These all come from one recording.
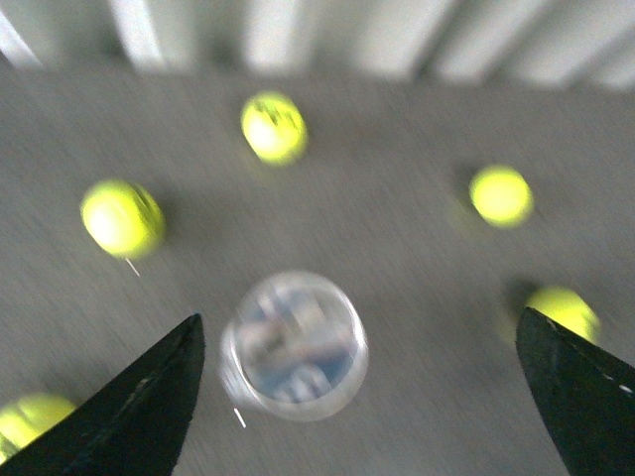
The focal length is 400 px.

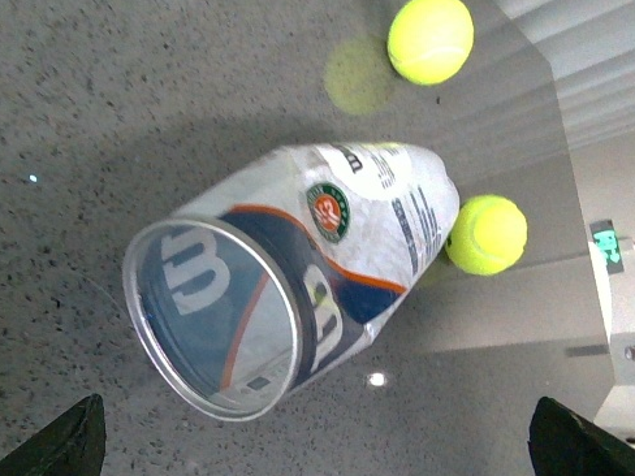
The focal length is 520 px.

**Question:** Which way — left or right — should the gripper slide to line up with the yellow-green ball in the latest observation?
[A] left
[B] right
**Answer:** B

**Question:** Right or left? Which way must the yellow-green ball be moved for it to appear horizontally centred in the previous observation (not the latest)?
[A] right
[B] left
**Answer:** B

